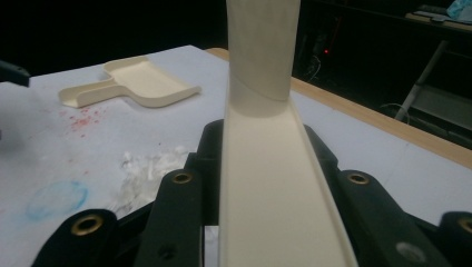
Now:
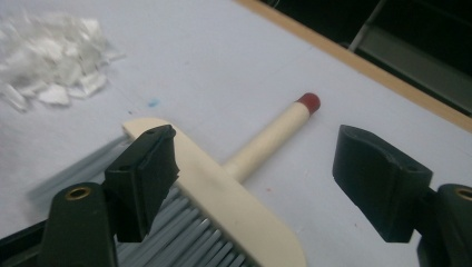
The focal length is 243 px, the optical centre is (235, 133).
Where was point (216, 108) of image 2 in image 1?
hidden
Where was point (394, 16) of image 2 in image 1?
[448, 74]
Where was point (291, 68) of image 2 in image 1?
[398, 174]
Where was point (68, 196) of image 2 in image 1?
on the gripper
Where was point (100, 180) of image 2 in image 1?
out of view
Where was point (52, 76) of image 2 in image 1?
hidden
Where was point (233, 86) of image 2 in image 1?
hidden
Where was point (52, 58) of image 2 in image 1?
hidden
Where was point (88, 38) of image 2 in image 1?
hidden
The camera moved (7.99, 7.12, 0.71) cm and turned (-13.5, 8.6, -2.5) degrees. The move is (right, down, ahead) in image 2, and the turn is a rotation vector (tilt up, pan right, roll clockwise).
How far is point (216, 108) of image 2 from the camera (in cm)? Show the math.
Same point in image 1: hidden, so can't triangulate
Estimated depth ≈ 24.1 cm
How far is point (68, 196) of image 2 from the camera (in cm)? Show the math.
Same point in image 1: it moves with the camera, so can't triangulate
Estimated depth ≈ 6.4 cm
